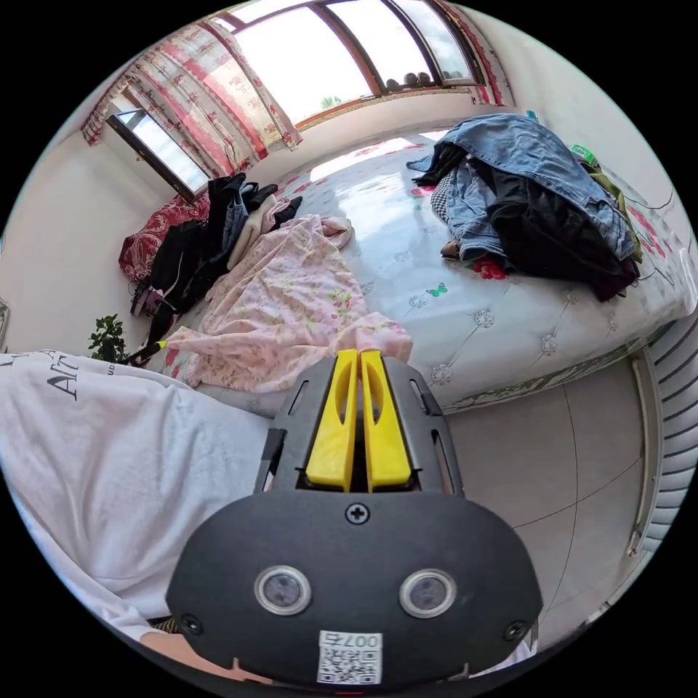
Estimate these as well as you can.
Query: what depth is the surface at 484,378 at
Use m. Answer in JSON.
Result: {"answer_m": 0.334}
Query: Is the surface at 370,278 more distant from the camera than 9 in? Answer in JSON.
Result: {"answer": true}
